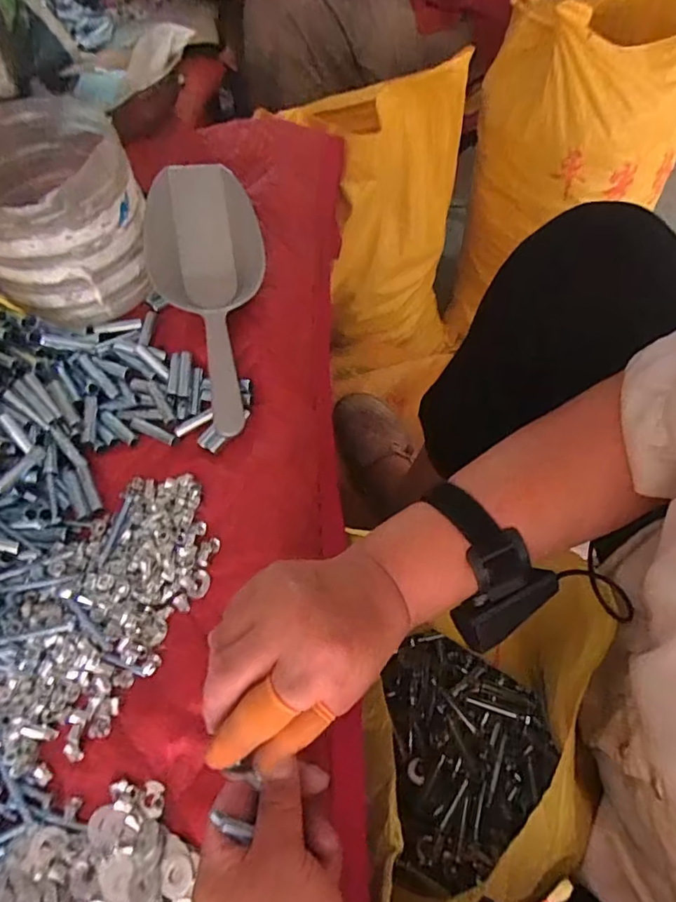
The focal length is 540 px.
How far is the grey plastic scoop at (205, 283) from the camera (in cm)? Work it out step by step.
Edges: (220, 164), (220, 437)
Actual span ~ 25.1 cm
Span in pixels = 437 - 164 = 273 px
Distance from the camera = focal length * actual span / span in pixels = 540 * 25.1 / 273 = 49.6 cm
